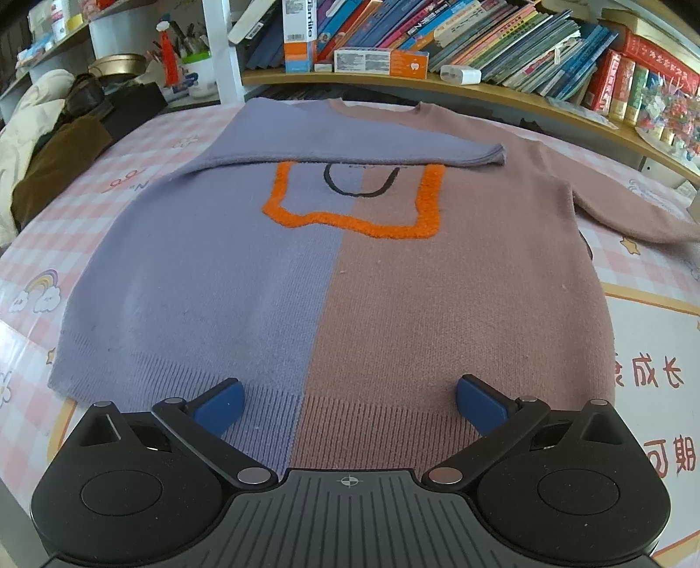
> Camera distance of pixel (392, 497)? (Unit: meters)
~0.054 m
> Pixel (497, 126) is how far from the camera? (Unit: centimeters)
~34.0 cm
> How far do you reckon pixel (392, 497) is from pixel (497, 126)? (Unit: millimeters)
~424 mm
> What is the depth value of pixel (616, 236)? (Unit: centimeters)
~23.3 cm
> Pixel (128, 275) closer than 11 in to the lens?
Yes
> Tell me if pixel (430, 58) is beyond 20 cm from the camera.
Yes
